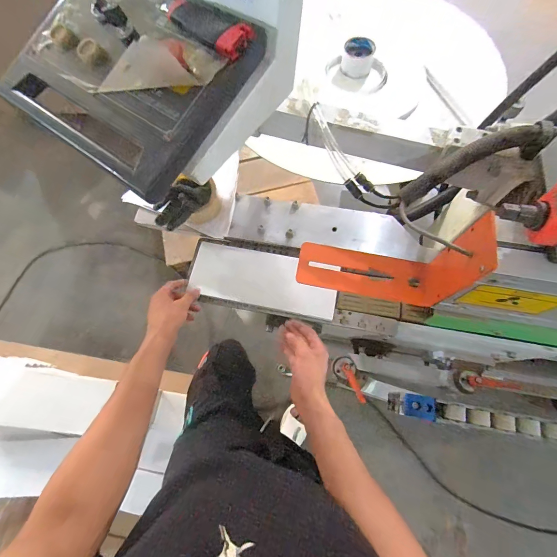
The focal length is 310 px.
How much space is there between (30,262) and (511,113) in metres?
2.10

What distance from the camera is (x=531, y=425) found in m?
0.53

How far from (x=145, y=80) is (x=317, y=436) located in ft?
1.64

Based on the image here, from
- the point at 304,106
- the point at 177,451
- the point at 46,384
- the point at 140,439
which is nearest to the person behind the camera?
the point at 140,439

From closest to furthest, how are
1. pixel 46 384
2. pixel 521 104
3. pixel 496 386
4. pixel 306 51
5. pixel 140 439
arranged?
1. pixel 140 439
2. pixel 521 104
3. pixel 306 51
4. pixel 46 384
5. pixel 496 386

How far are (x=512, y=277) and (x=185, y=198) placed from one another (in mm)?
529

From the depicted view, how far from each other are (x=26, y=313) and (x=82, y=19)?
1.62 meters

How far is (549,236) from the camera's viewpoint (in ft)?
1.12

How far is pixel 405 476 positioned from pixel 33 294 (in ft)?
6.57

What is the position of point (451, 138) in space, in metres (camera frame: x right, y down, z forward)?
(0.267, -0.216, 0.472)

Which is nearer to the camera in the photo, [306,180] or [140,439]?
[140,439]

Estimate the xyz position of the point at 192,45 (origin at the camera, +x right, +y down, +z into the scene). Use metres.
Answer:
(-0.108, -0.295, 0.387)

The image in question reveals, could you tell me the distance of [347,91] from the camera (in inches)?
32.29

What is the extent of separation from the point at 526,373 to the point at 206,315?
138.4 cm

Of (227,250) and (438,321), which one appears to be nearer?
(438,321)

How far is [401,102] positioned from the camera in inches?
31.34

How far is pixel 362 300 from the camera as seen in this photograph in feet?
1.93

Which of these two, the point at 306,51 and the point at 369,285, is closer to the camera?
the point at 369,285

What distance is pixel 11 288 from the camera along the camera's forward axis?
158.9 centimetres

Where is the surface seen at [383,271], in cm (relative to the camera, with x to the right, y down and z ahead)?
(18.7, -1.2, 54.4)

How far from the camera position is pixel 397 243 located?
61.7 centimetres

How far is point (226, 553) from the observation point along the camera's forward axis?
9.66 inches
